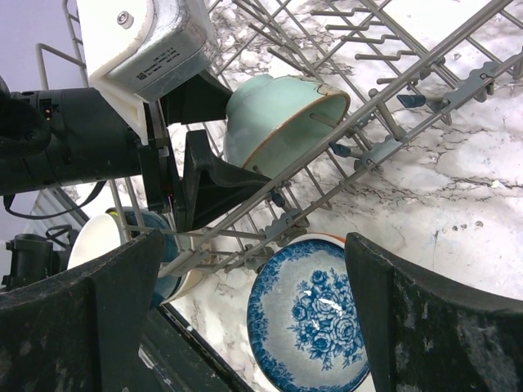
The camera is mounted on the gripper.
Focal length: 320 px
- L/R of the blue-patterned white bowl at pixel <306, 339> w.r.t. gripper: right
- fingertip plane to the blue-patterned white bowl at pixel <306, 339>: 0.006 m
